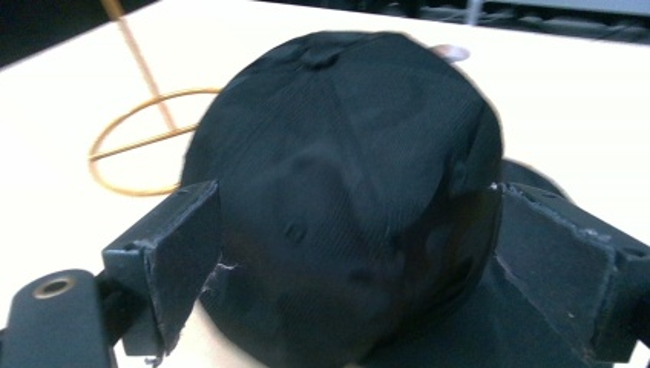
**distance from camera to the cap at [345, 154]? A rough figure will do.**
Roughly 5 inches from the viewpoint.

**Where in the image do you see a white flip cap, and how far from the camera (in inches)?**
This image doesn't seem to have a white flip cap in it.

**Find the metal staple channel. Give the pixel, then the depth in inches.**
I can't spot any metal staple channel.

